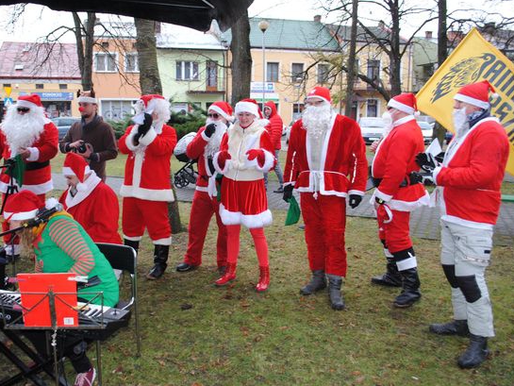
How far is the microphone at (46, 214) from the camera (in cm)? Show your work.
Edge pixels: (27, 227), (59, 203)
True size parallel to the image plane ≈ 24.6 cm
Size in the image = √((59 − 27)² + (227 − 203)²) = 40 px
Focal length ≈ 460 px
Distance = focal length × true size ÷ size in the image = 460 × 24.6 ÷ 40 = 282.9 cm
